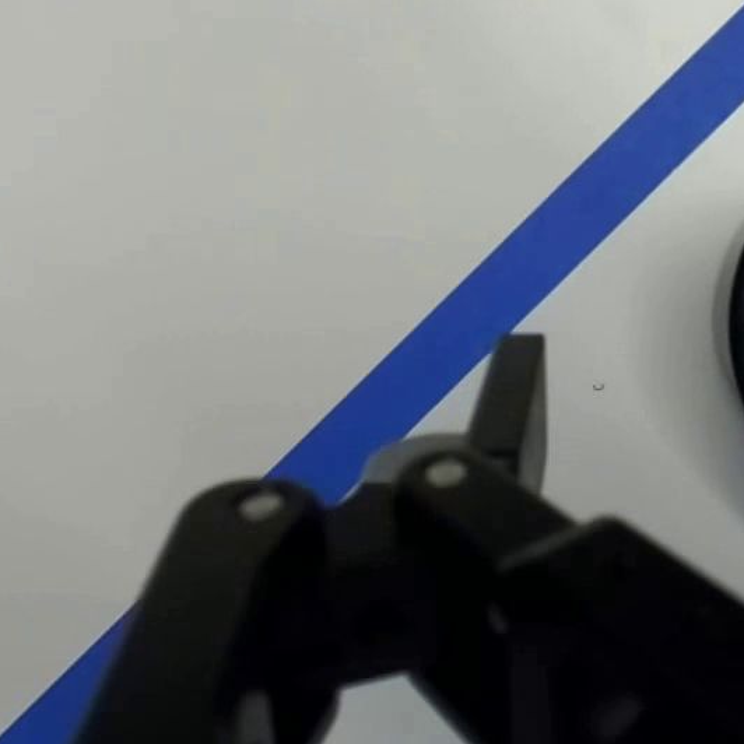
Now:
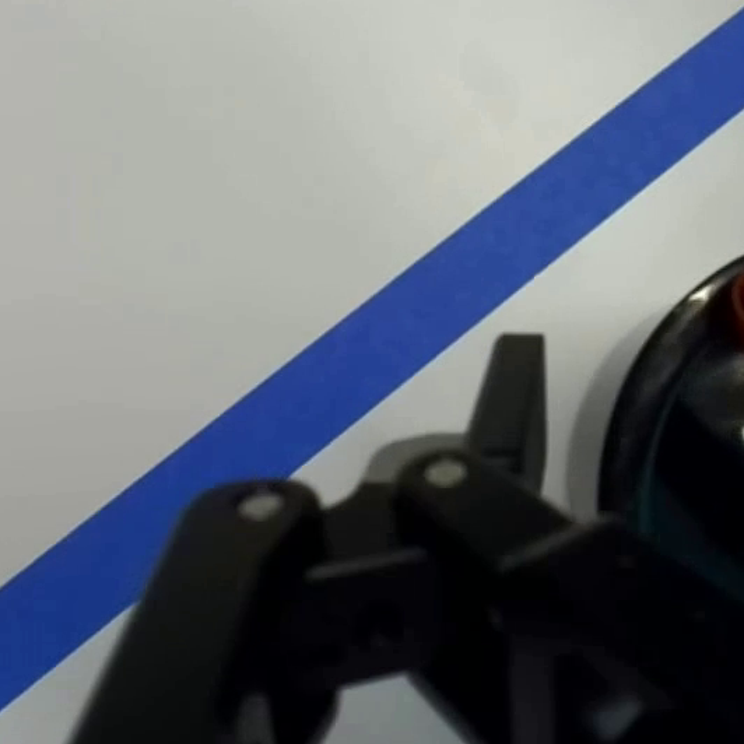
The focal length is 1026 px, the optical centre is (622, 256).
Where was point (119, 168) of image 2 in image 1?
[341, 118]
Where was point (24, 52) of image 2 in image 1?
[259, 34]
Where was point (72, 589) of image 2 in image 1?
[351, 437]
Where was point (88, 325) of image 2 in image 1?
[336, 241]
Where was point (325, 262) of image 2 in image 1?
[504, 176]
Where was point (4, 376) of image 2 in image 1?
[282, 285]
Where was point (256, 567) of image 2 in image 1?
on the gripper
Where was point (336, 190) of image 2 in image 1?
[507, 118]
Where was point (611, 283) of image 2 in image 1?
[736, 171]
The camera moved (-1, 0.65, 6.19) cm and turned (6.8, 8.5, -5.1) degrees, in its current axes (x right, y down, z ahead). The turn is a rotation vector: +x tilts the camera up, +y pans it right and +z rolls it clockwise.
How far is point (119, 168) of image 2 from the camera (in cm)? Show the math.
Same point in image 1: (341, 118)
Lens distortion: small
Corrected for the turn = (341, 118) rotated by (-6.8, -8.5, 5.1) degrees = (182, 204)
Disparity in x = 182 - 119 = 63 px
Pixels from centre = 182 - 622 = -440 px
Depth = (focal length * move right - pixels from centre * move ahead) / disparity = (1026 * (-1) - (-440) * 6.19) / 63 = (-1026 - (-2723.6)) / 63 = 1697.6 / 63 = 26.9 cm
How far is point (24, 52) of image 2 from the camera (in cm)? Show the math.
Same point in image 1: (259, 34)
Lens distortion: small
Corrected for the turn = (259, 34) rotated by (-6.8, -8.5, 5.1) degrees = (104, 109)
Disparity in x = 104 - 24 = 80 px
Pixels from centre = 104 - 622 = -518 px
Depth = (focal length * move right - pixels from centre * move ahead) / disparity = (1026 * (-1) - (-518) * 6.19) / 80 = (-1026 - (-3206.42)) / 80 = 2180.42 / 80 = 27.3 cm
